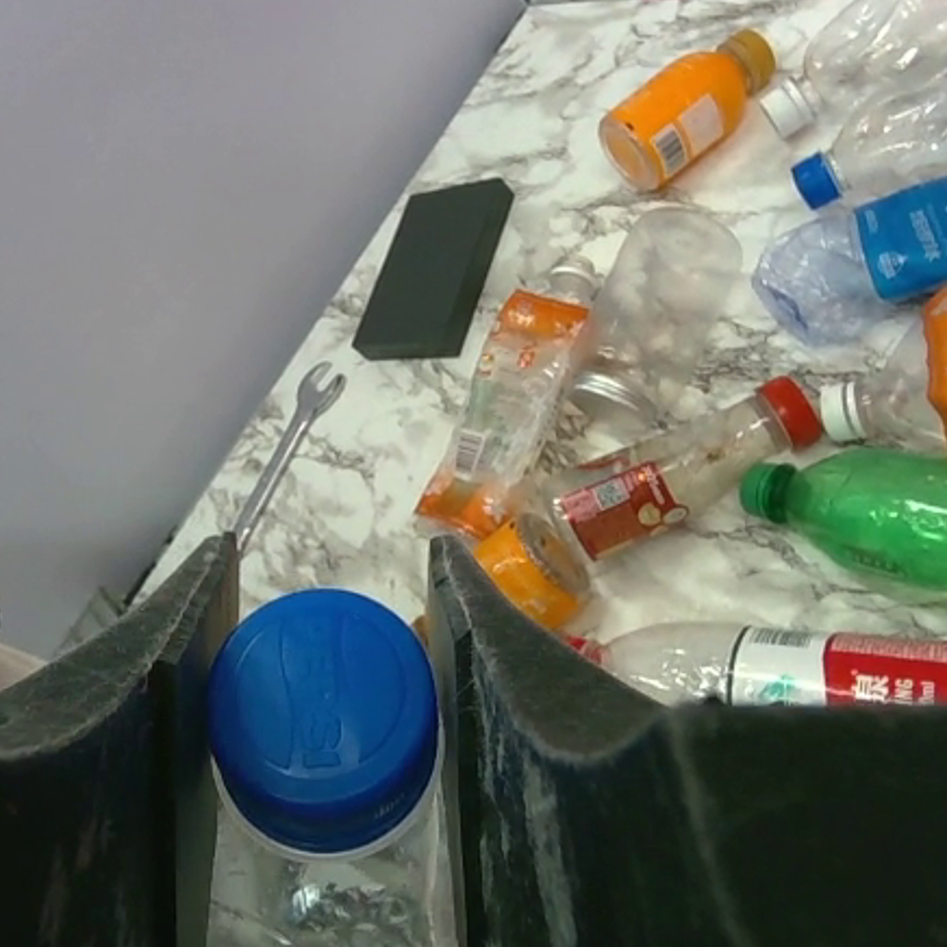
<question>As a diptych made by cutting this image in two, which panel omits the blue-capped bottle near (298,752), right or left?
A) left B) right</question>
<answer>B</answer>
<question>Which direction would be a mistaken instruction for sliding from the blue-capped bottle near (298,752) over to the green bottle near (945,524) in this image, right or left?
A) right B) left</question>
<answer>B</answer>
<question>When rendering a z-buffer whose values increase with distance from the camera, which has the larger value, the blue-capped bottle near (298,752) or the green bottle near (945,524)?
A) the green bottle B) the blue-capped bottle</question>
<answer>A</answer>
<question>Should the photographer's focus distance for the blue-capped bottle near (298,752) be set farther or nearer compared with that for the green bottle near (945,524)?
A) nearer B) farther</question>
<answer>A</answer>
<question>To swap the green bottle near (945,524) and the green cap near (767,481), which way should someone at the camera slide the green cap near (767,481), left or right?
A) right B) left</question>
<answer>A</answer>
<question>Viewing this photo on a small screen that starts at the top and scrolls down, which of the green cap near (767,481) or the blue-capped bottle near (298,752) comes into view last?
A) the green cap B) the blue-capped bottle</question>
<answer>B</answer>
